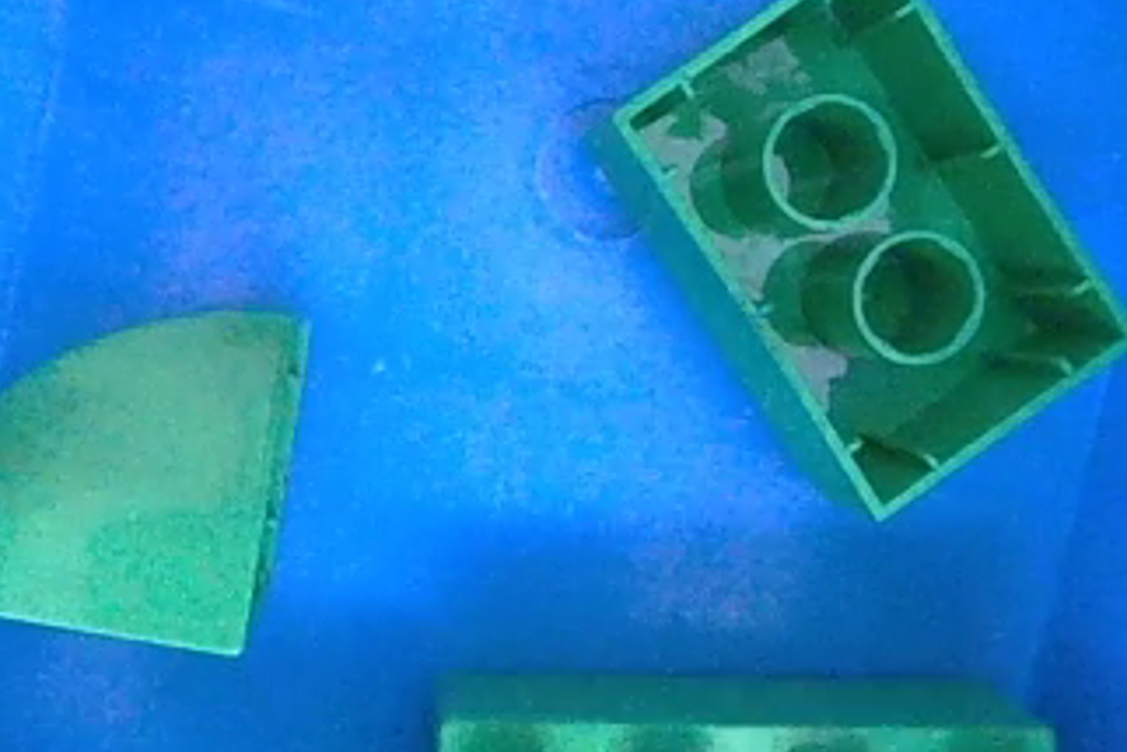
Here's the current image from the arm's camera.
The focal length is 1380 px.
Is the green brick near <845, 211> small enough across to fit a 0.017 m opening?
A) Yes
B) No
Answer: B
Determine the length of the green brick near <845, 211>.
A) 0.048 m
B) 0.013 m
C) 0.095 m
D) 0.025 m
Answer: A
